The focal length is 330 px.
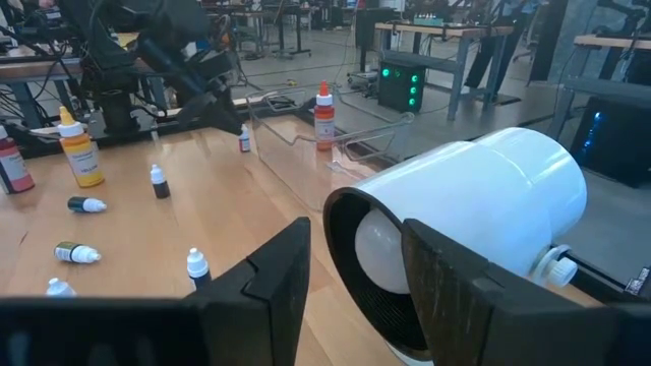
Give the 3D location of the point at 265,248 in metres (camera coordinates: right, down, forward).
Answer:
(-0.014, 0.016, 0.079)

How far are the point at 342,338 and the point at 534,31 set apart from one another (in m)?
4.534

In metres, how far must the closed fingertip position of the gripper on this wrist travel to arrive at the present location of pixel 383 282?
0.104

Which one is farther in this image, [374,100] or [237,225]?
[374,100]

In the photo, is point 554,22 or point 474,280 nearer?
point 474,280

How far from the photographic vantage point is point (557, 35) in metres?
3.548

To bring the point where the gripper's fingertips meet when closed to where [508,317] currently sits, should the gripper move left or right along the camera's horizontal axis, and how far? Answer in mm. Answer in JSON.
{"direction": "right", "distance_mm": 21}

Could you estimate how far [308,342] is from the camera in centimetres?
25.5

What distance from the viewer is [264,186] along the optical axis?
48.3 cm

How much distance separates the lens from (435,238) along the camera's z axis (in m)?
0.088

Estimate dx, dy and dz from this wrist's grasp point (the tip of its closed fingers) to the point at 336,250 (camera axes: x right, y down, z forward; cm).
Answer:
(-0.2, 2.8, 11.9)

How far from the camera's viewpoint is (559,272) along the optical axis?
0.580ft

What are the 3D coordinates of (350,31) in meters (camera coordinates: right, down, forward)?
(0.339, -1.928, 4.151)

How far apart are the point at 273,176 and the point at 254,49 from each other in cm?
411.1

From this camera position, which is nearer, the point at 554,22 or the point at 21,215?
the point at 21,215

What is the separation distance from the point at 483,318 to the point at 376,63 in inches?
164.93

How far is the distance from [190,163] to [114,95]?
22.1 cm

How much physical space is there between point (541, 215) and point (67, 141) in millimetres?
561

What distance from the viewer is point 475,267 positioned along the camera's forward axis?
71mm

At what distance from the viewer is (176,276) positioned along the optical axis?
32.7 cm

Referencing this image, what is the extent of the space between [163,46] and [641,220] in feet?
8.150

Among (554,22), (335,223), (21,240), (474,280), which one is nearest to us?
(474,280)

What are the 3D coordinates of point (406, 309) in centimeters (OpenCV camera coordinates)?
(5.3, 8.1, 21.0)

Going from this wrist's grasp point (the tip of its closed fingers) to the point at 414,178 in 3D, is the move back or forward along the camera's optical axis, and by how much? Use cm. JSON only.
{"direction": "forward", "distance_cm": 7.0}

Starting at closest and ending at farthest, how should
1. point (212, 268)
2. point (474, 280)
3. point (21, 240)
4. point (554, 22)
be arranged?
point (474, 280)
point (212, 268)
point (21, 240)
point (554, 22)

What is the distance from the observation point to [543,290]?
63mm

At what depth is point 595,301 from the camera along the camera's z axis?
292 mm
